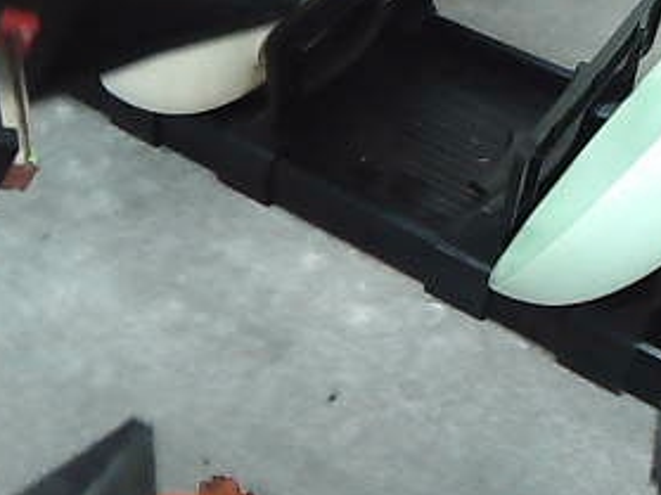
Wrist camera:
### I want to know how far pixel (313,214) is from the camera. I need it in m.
It's 0.385 m away.

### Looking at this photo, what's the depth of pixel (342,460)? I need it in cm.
Close to 32.9 cm.

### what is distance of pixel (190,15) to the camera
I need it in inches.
It's about 11.4 in away.

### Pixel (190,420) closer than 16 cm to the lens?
No

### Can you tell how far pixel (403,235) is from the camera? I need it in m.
About 0.362 m.

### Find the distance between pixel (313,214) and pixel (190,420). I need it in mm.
Close to 88 mm.

